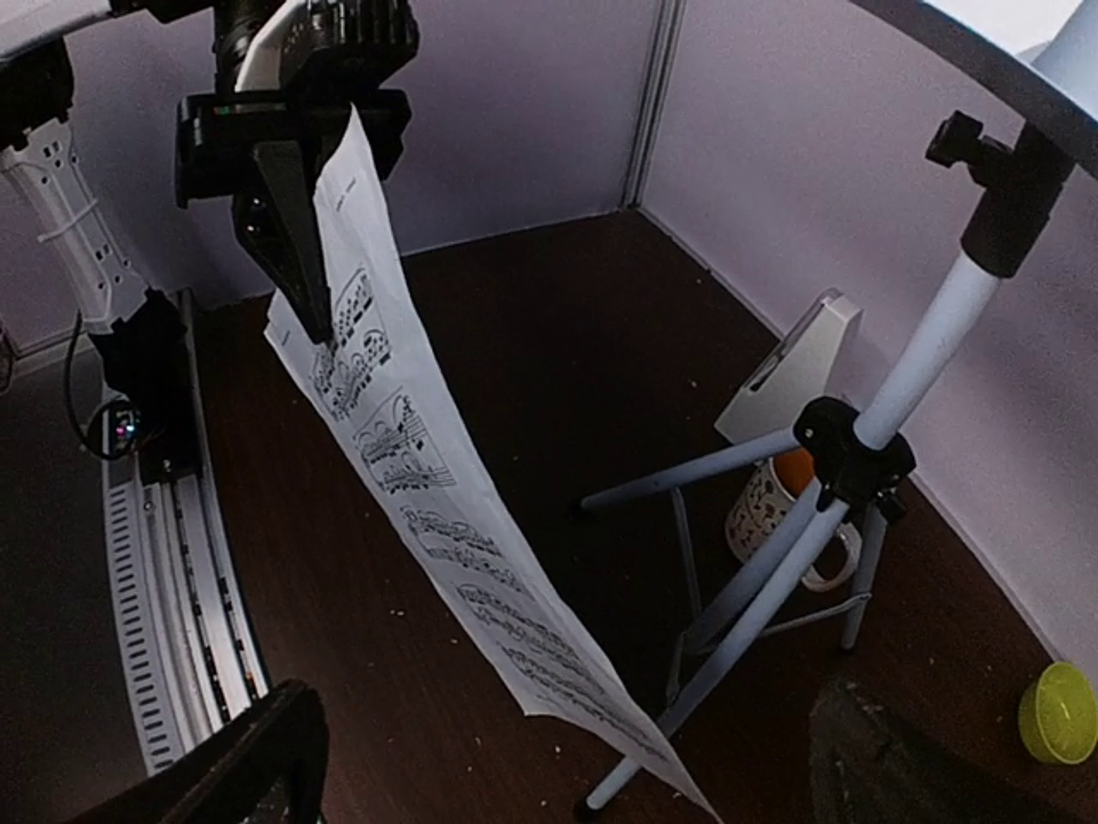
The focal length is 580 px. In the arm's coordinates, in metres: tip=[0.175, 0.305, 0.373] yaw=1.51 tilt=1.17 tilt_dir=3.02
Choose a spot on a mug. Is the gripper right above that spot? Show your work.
Mug: at (760, 507)
Going straight down, the gripper lands at: (498, 817)
Gap right in the image: about 0.205 m
Gap up in the image: about 0.236 m
Image right, in the arm's axes = (cos(yaw), sin(yaw)) = (cos(1.51), sin(1.51)) = (0.061, 0.998)
Image up, in the arm's axes = (-sin(yaw), cos(yaw)) = (-0.998, 0.061)
Move = gap right * image right + gap up * image up = 0.205 * (0.061, 0.998) + 0.236 * (-0.998, 0.061) = (-0.223, 0.219) m
Target = tip + move = (0.175, 0.305) + (-0.223, 0.219) = (-0.048, 0.524) m
Distance to move = sqrt((-0.223)^2 + 0.219^2) = 0.313 m
Lined up (within 0.02 m)? 0.313 >= 0.02, so no
